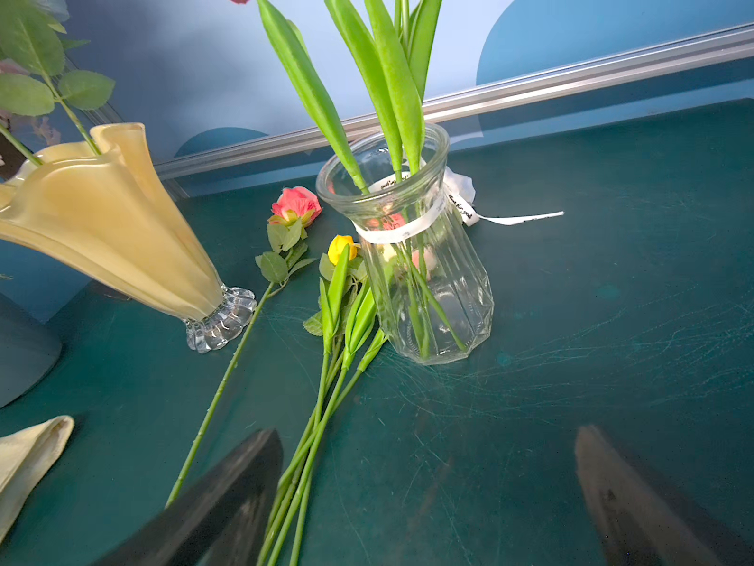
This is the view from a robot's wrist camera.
- In the photo, does the amber fluted vase appear to the left of the hand? Write 1 for yes and 0 for no.
= 1
- Are my fingertips within 40 inches of the green stem at (234, 362)? Write 1 for yes and 0 for no.
= 1
- At what distance from the camera does the amber fluted vase appear in inches? Just the number.
= 10.7
